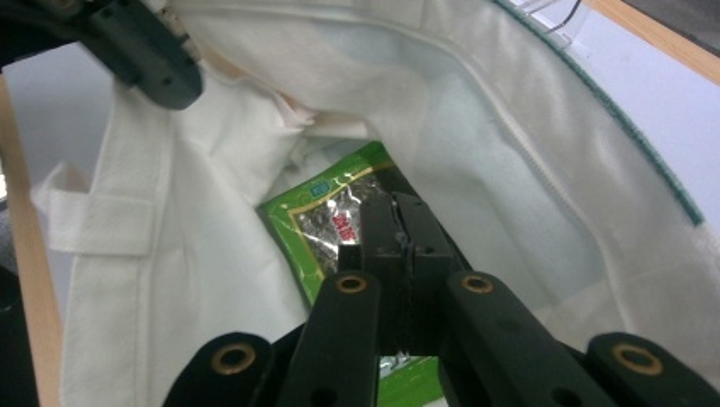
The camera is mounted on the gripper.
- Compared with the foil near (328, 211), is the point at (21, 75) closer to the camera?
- no
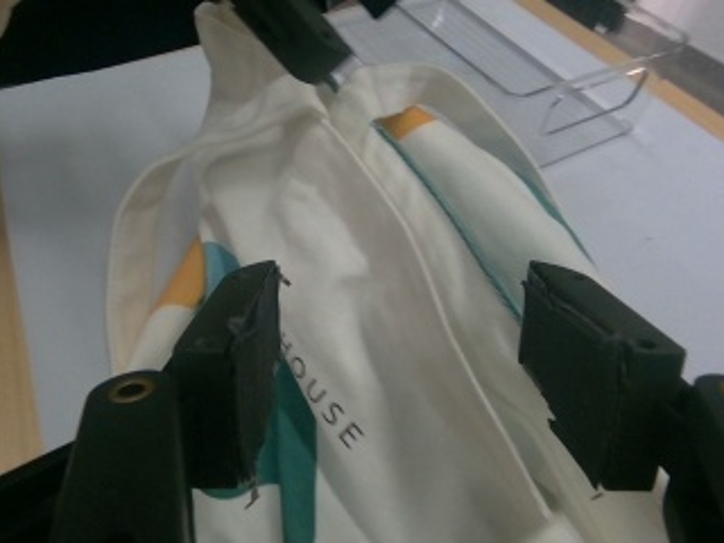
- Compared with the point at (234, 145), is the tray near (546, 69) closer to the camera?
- no
